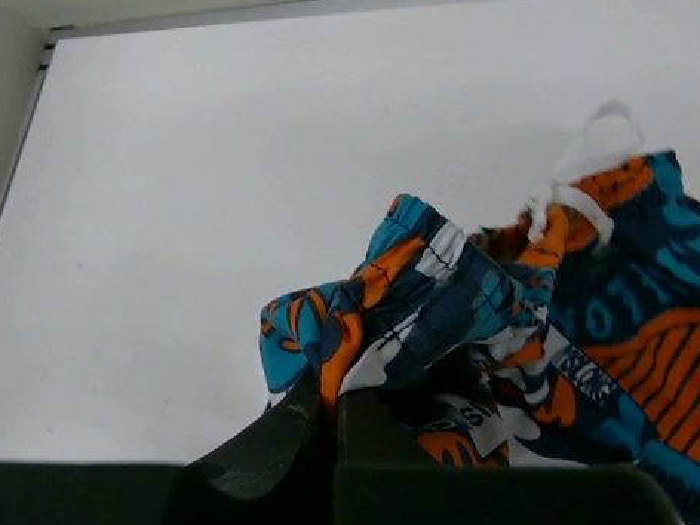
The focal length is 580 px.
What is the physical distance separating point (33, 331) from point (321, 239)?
0.350m

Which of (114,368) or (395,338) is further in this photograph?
(114,368)

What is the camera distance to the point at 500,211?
46.4 centimetres

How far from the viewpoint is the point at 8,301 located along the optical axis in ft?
2.170

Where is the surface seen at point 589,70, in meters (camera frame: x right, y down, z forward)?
(0.191, -0.153, 0.469)

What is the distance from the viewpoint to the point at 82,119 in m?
0.696

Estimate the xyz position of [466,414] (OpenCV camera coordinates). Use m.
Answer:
(0.031, 0.040, 0.153)

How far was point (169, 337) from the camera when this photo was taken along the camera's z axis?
55.7 centimetres

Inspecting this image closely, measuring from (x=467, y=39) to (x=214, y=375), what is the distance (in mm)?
375

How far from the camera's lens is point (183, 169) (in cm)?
60.9

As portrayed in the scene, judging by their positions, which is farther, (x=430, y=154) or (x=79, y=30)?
(x=79, y=30)

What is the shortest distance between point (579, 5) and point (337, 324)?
46.6 cm

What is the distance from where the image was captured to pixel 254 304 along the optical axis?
1.736ft

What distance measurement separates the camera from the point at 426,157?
0.503 m

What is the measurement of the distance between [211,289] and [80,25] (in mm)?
428

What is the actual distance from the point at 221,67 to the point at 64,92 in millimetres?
232

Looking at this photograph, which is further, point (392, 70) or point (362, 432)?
point (392, 70)

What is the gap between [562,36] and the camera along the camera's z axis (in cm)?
48.6

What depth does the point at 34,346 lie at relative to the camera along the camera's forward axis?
62.5cm

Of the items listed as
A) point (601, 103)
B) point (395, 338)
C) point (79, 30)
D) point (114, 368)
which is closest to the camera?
point (395, 338)

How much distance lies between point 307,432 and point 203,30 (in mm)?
647

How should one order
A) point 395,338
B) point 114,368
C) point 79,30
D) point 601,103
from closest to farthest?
point 395,338
point 601,103
point 114,368
point 79,30

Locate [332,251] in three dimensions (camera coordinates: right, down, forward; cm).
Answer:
(-1.5, -0.9, 51.3)
